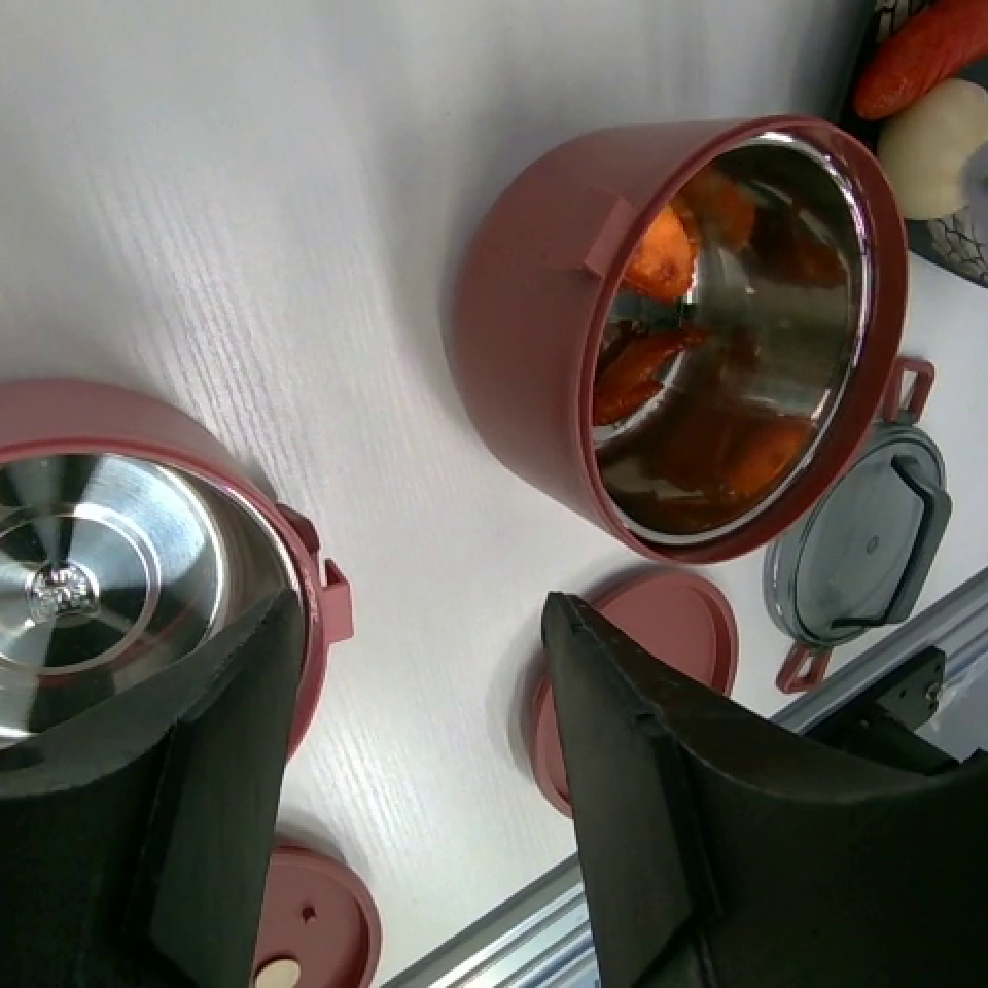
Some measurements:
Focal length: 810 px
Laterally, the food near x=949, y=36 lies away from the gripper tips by 8 in right.
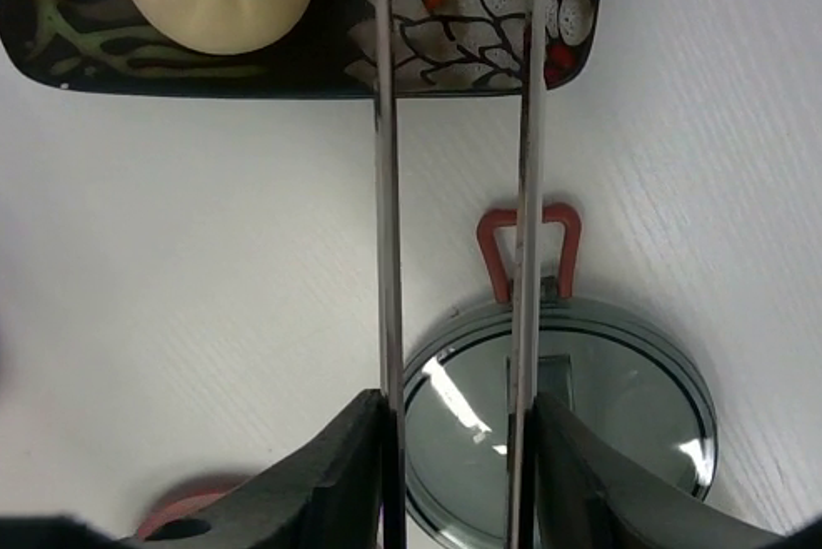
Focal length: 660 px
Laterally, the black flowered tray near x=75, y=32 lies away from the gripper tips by 5 in left.
